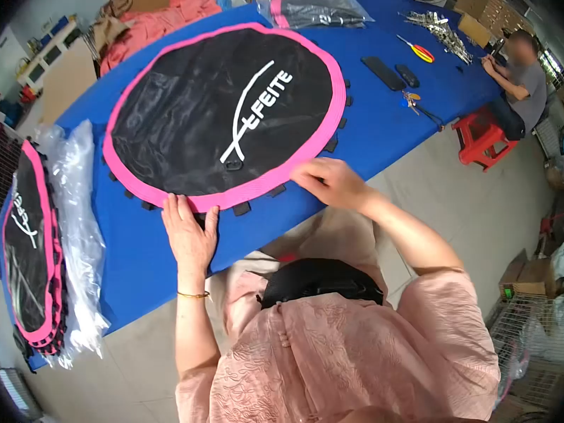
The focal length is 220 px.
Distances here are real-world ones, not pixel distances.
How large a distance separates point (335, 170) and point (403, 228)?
15.5 centimetres

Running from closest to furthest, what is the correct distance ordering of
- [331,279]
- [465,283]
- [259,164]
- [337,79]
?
[465,283], [331,279], [259,164], [337,79]

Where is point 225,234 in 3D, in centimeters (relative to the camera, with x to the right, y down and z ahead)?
(-11.9, 4.9, 44.3)

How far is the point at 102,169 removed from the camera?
17.87 inches

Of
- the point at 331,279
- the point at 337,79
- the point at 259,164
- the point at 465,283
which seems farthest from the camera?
the point at 337,79

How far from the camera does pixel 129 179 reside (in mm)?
443

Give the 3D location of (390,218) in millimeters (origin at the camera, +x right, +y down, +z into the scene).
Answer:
(185, 12, 337)

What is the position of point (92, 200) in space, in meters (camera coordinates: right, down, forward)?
(-0.533, -0.029, 0.437)

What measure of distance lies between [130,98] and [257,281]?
70.3 centimetres

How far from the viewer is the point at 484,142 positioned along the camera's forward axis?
3.924 feet

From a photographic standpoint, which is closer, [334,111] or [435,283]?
[435,283]

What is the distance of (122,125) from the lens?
0.482 m

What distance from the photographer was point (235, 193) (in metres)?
0.434

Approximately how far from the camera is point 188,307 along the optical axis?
348 millimetres

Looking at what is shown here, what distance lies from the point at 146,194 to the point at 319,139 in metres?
0.421

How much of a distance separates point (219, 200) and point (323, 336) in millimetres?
323

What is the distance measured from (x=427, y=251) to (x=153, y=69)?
0.943 m

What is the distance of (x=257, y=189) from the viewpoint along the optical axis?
16.97 inches

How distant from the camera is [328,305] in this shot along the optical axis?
0.901 ft

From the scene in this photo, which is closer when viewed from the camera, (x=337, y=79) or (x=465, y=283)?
(x=465, y=283)

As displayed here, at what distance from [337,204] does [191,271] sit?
11.25 inches

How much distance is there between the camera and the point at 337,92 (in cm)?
50.8

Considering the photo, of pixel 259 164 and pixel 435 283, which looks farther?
pixel 259 164
